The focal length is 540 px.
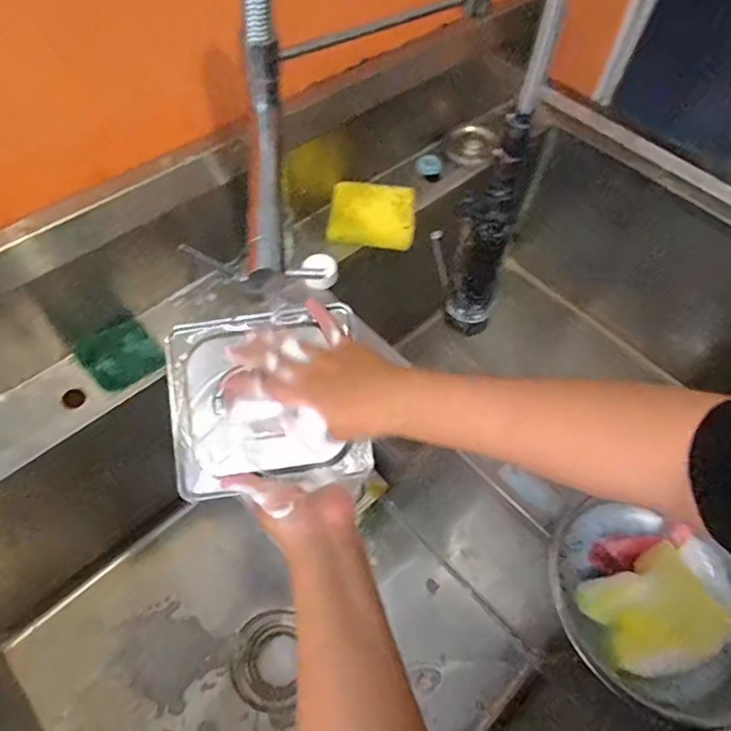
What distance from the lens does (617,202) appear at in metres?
0.85

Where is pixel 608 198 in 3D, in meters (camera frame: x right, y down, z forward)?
(0.388, -0.267, 0.856)

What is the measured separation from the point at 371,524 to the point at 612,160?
2.152 feet

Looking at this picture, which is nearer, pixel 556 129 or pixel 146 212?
pixel 146 212

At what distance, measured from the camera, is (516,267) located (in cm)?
104.8

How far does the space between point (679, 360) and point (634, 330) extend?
0.290ft

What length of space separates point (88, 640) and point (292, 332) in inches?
19.68

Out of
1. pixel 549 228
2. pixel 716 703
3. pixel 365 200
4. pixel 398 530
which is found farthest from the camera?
pixel 549 228

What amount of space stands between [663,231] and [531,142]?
0.25m

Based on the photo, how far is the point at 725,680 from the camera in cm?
41.9

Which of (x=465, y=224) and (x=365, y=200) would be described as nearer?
(x=365, y=200)

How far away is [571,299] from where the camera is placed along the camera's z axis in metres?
1.01

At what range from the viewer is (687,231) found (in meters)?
0.79

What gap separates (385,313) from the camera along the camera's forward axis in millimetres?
1115

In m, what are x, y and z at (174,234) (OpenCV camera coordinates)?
(-0.217, -0.148, 0.607)

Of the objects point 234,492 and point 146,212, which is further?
point 146,212

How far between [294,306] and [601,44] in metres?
1.19

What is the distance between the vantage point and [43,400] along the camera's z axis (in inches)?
22.33

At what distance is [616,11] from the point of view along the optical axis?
1175 millimetres

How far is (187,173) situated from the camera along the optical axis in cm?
58.3

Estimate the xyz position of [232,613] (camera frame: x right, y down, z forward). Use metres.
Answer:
(-0.180, 0.335, 0.726)

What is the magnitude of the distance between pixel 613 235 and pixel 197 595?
0.84 meters

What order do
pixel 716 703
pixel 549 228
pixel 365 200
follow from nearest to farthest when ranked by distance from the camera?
pixel 716 703 < pixel 365 200 < pixel 549 228
